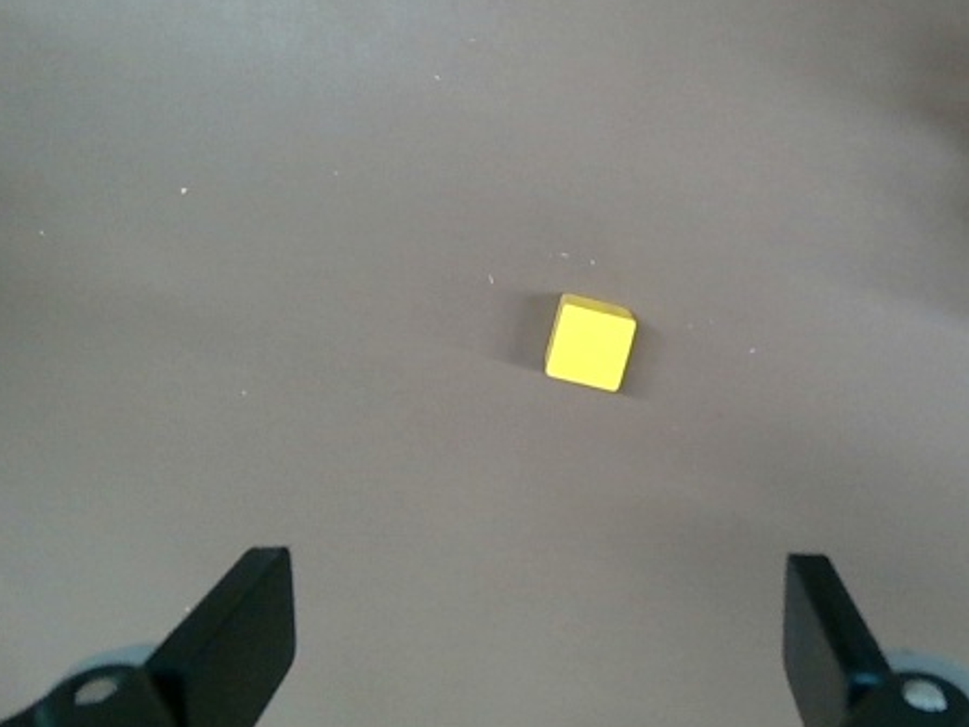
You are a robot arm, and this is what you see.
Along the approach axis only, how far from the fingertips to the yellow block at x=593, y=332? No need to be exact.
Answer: 15 in
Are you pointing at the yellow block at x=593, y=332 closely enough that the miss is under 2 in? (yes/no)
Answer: yes
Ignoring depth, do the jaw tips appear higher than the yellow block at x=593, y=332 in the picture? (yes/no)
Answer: no
